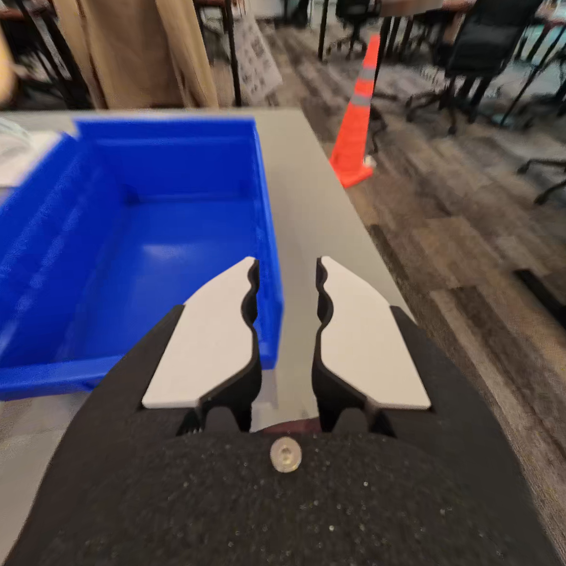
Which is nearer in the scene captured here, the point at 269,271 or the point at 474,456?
the point at 474,456

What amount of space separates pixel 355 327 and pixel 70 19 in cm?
178.0

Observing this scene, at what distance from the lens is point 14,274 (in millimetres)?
206

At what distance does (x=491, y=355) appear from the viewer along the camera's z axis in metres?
1.008

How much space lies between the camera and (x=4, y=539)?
169 mm

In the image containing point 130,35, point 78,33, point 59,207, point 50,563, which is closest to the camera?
point 50,563

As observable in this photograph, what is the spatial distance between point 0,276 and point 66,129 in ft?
1.547

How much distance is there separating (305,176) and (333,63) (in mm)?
4141

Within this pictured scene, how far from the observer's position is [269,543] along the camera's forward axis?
0.131 feet

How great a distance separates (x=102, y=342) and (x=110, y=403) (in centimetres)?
22.8

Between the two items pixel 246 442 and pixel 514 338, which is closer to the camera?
pixel 246 442

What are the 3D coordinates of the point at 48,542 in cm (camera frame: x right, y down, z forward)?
(-3.8, 4.3, 4.3)

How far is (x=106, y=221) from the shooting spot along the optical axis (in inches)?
12.85

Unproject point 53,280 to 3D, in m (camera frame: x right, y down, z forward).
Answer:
(-0.211, -0.002, 0.241)

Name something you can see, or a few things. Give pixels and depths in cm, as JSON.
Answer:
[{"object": "bin", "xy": [134, 238], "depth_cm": 33.2}, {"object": "orange cone", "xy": [356, 117], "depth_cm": 147.3}]

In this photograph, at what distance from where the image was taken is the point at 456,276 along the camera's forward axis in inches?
49.20

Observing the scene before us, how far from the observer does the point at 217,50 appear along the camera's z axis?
130.65 inches

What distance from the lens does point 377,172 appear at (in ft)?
5.922
